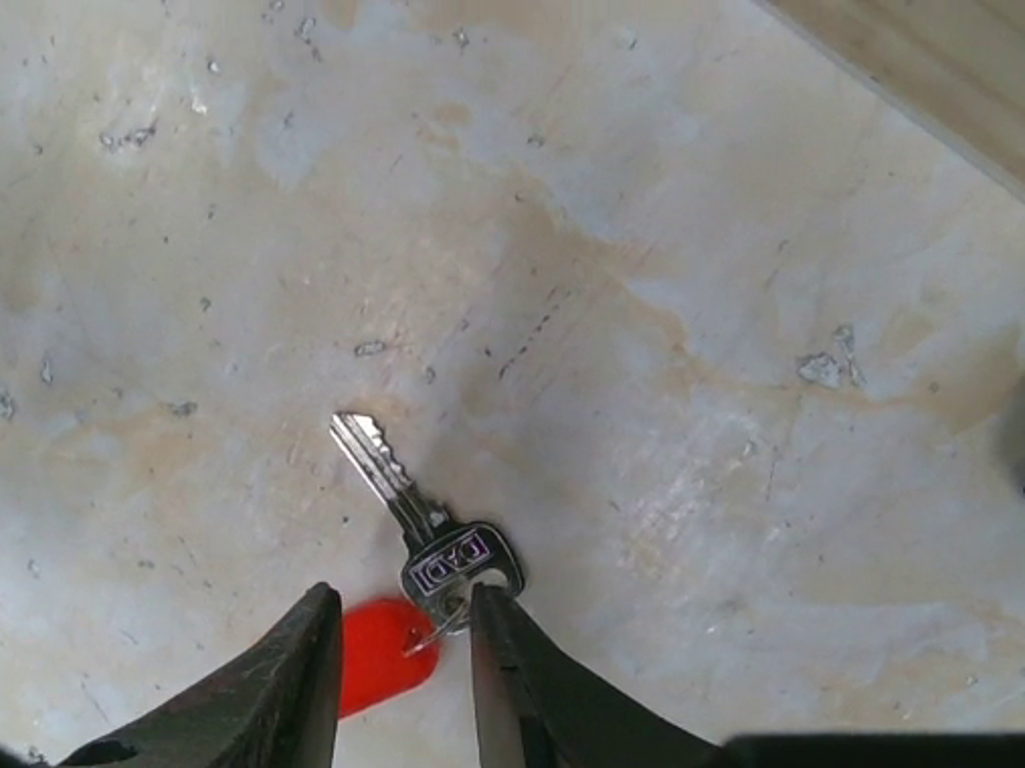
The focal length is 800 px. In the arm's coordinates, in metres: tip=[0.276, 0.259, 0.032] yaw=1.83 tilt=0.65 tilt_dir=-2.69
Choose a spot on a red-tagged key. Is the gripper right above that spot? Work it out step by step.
Red-tagged key: at (415, 514)
Spot straight below the gripper: (423, 566)
Error right in the image ≈ -0.003 m
Error up in the image ≈ 0.010 m
Image right, in the arm's axes = (cos(yaw), sin(yaw)) = (cos(1.83), sin(1.83)) = (-0.256, 0.967)
Image up, in the arm's axes = (-sin(yaw), cos(yaw)) = (-0.967, -0.256)
Move = error right · image right + error up · image up = -0.003 · (-0.256, 0.967) + 0.010 · (-0.967, -0.256) = (-0.009, -0.005) m
Target = tip + move = (0.276, 0.259) + (-0.009, -0.005) = (0.267, 0.254) m
Length of the move = √((-0.009)² + (-0.005)²) = 0.010 m
Lined up (within 0.02 m)? 0.010 < 0.02, so yes
